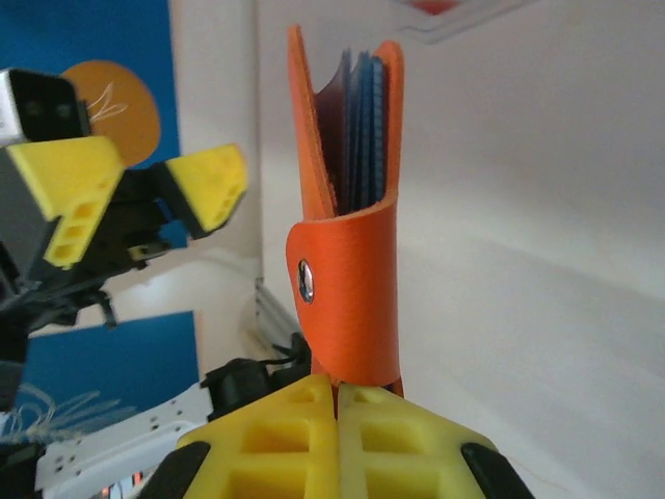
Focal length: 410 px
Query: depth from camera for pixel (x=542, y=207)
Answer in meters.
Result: roughly 0.236 meters
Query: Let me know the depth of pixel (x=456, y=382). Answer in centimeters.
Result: roughly 31.9 centimeters
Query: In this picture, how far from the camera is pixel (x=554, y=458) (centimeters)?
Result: roughly 24.8 centimeters
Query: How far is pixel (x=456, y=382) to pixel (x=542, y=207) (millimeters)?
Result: roughly 155 millimeters
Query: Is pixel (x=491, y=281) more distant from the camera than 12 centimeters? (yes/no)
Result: yes
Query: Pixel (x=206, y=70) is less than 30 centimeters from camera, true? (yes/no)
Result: no
